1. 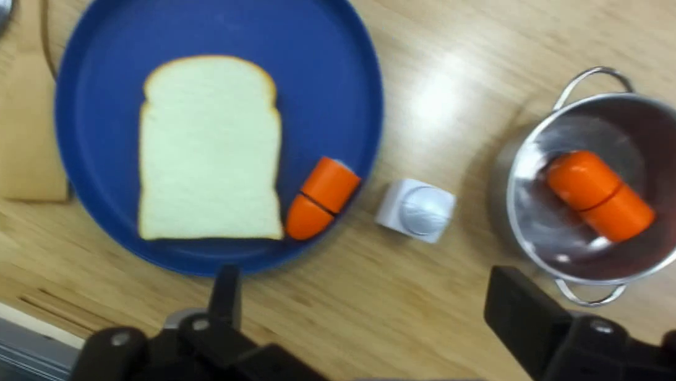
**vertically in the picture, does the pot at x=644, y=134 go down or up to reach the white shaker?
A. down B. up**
A.

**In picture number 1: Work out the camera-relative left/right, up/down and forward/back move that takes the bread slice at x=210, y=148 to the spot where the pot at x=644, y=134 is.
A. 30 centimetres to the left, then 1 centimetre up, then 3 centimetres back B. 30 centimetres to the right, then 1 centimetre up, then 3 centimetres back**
B.

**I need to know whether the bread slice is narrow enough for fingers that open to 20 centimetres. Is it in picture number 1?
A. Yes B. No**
A.

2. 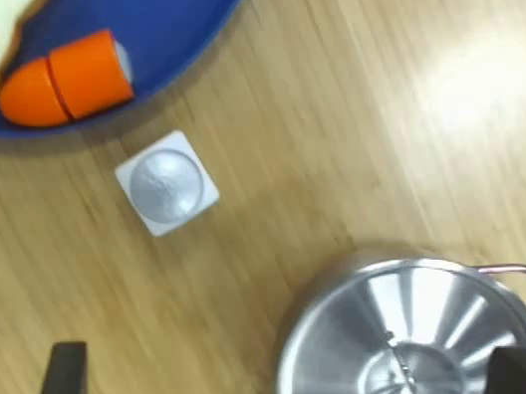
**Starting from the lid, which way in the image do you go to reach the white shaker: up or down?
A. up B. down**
A.

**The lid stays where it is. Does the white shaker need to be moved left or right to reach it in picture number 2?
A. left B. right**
B.

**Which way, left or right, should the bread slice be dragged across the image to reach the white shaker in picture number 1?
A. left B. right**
B.

